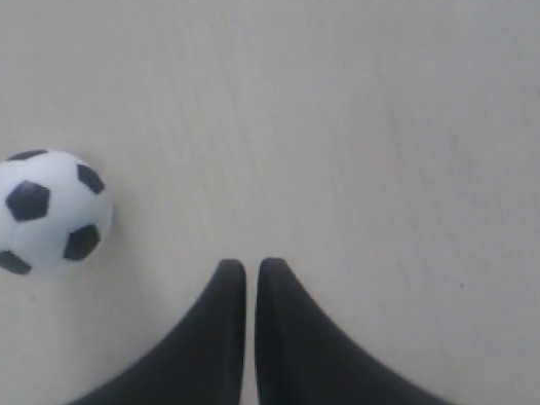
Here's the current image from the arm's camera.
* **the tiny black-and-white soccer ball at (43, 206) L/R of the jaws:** left
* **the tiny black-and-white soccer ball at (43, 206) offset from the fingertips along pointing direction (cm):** 1.7
